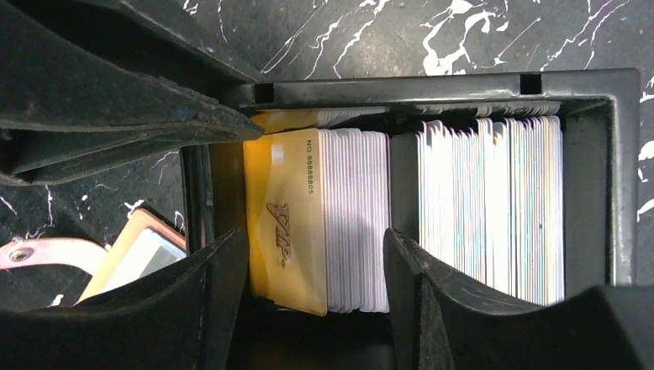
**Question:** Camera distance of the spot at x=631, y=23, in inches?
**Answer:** It's 7.0 inches away.

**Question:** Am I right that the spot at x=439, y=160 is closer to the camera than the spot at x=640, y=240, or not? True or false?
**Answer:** true

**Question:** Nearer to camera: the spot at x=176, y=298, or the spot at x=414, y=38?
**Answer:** It looks like the spot at x=176, y=298 is nearer.

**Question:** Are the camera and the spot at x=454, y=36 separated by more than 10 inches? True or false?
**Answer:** false

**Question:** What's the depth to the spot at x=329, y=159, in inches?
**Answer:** Maybe 6.5 inches.

